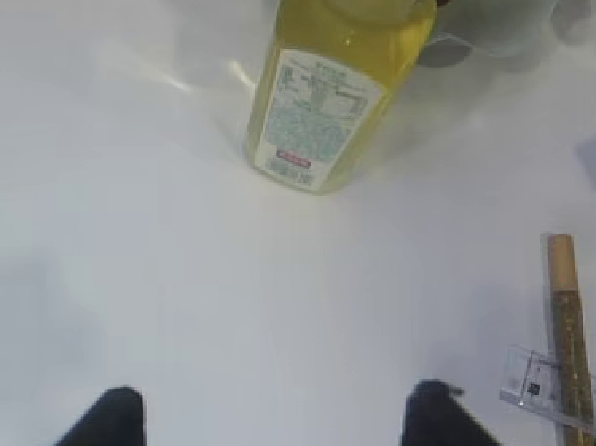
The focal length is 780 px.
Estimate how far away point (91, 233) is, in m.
0.402
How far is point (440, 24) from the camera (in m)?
0.456
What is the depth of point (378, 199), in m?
0.430
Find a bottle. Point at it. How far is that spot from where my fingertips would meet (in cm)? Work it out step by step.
Where the fingertips would meet: pixel (275, 439), depth ~ 12.0 cm
Bottle: pixel (357, 11), depth ~ 29.0 cm
Forward = object depth - fingertip depth = 29.0 - 12.0 = 17.0 cm
Right of the fingertips ~ 3.3 cm
Down from the fingertips ~ -11.4 cm
Straight-line distance = sqrt(forward**2 + right**2 + down**2) = sqrt(17.0**2 + 3.3**2 + (-11.4)**2) = 20.7 cm
